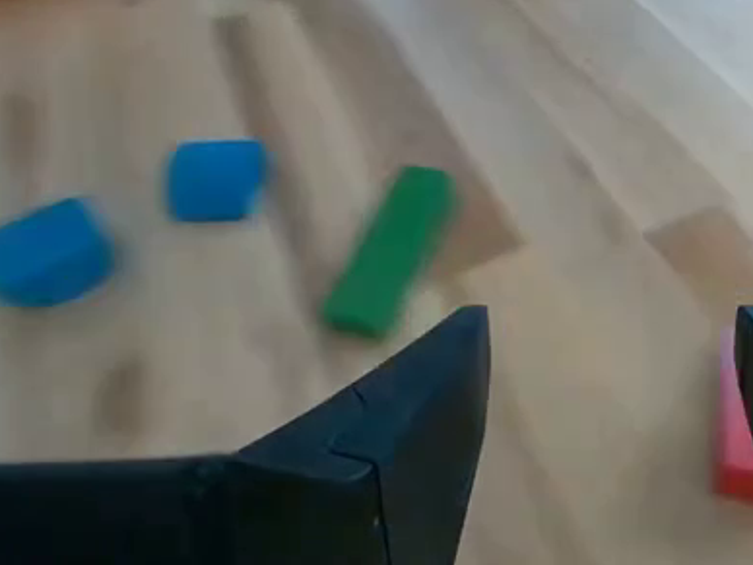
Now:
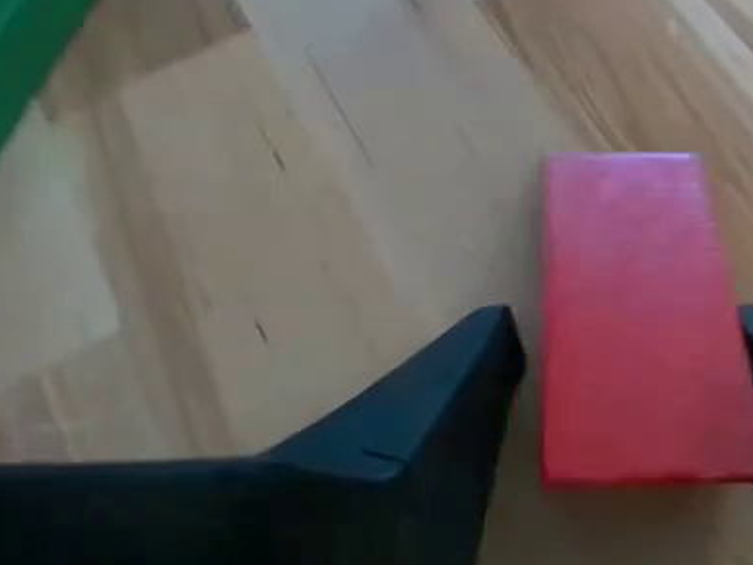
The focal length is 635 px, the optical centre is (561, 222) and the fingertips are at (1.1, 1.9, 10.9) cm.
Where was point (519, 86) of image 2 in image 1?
[673, 285]
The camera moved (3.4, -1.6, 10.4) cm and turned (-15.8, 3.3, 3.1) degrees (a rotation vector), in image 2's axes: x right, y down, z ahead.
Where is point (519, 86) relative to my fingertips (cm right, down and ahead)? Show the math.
In image 1: (673, 285)
Lens distortion: small
With the camera's turn undone = (673, 285) rotated by (15.8, -3.3, -3.1) degrees = (635, 104)
Disparity in x = 635 - 519 = 116 px
Pixels from centre = 635 - 561 = 74 px
Depth = (focal length * move right - pixels from centre * move ahead) / disparity = (635 * 3.4 - 74 * 10.4) / 116 = (2159 - 769.6) / 116 = 1389.4 / 116 = 12.0 cm
Right of the camera = (x - centre x) * depth / focal length = (519 - 561) * 12.0 / 635 = -0.8 cm
Down from the camera = (y - centre y) * depth / focal length = (86 - 222) * 12.0 / 635 = -2.6 cm
From the fingertips = (right, down, depth) - fingertips = (-0.8, -2.6, 12.0) - (1.1, 1.9, 10.9) = (-1.9, -4.5, 1.1) cm
If I closed now, would that point be between the fingertips? no
